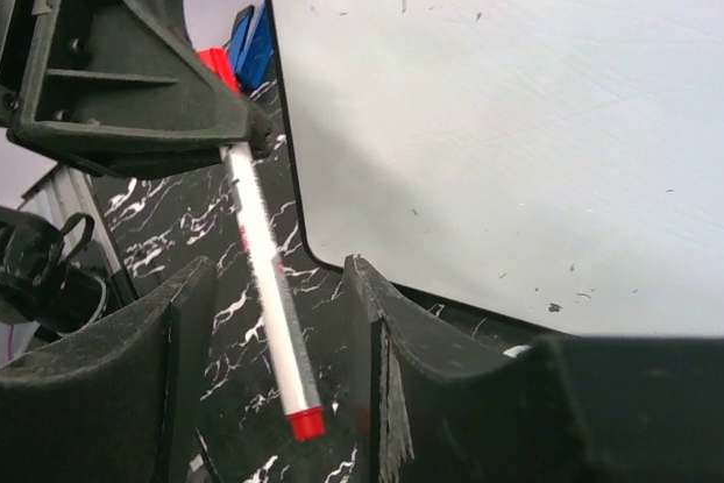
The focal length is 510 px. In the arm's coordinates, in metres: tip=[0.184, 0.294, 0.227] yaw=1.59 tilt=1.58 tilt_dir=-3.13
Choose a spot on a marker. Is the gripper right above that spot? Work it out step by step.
Marker: at (286, 346)
Where the gripper would land: (293, 284)
Error right in the picture ≈ -0.004 m
Error up in the picture ≈ -0.017 m
Picture right, in the arm's axes = (cos(yaw), sin(yaw)) = (cos(1.59), sin(1.59)) = (-0.019, 1.000)
Picture up, in the arm's axes = (-sin(yaw), cos(yaw)) = (-1.000, -0.019)
Move = error right · picture right + error up · picture up = -0.004 · (-0.019, 1.000) + (-0.017) · (-1.000, -0.019) = (0.017, -0.004) m
New position = tip + move = (0.184, 0.294) + (0.017, -0.004) = (0.201, 0.290) m
Distance to move = √(0.017² + (-0.004)²) = 0.017 m
Lined up (within 0.02 m)? 0.017 < 0.02, so yes
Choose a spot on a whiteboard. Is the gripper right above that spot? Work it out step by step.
Whiteboard: at (537, 75)
Where the gripper would land: (293, 284)
Error right in the picture ≈ 0.099 m
Error up in the picture ≈ 0.112 m
Picture right, in the arm's axes = (cos(yaw), sin(yaw)) = (cos(1.59), sin(1.59)) = (-0.019, 1.000)
Picture up, in the arm's axes = (-sin(yaw), cos(yaw)) = (-1.000, -0.019)
Move = error right · picture right + error up · picture up = 0.099 · (-0.019, 1.000) + 0.112 · (-1.000, -0.019) = (-0.114, 0.097) m
New position = tip + move = (0.184, 0.294) + (-0.114, 0.097) = (0.070, 0.391) m
Distance to move = √((-0.114)² + 0.097²) = 0.150 m
Lined up (within 0.02 m)? 0.150 ≥ 0.02, so no
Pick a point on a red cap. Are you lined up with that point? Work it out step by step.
Red cap: at (307, 419)
Where the gripper would land: (293, 284)
Error right in the picture ≈ -0.004 m
Error up in the picture ≈ -0.036 m
Picture right, in the arm's axes = (cos(yaw), sin(yaw)) = (cos(1.59), sin(1.59)) = (-0.019, 1.000)
Picture up, in the arm's axes = (-sin(yaw), cos(yaw)) = (-1.000, -0.019)
Move = error right · picture right + error up · picture up = -0.004 · (-0.019, 1.000) + (-0.036) · (-1.000, -0.019) = (0.036, -0.003) m
New position = tip + move = (0.184, 0.294) + (0.036, -0.003) = (0.220, 0.291) m
Distance to move = √(0.036² + (-0.003)²) = 0.036 m
Lined up (within 0.02 m)? 0.036 ≥ 0.02, so no
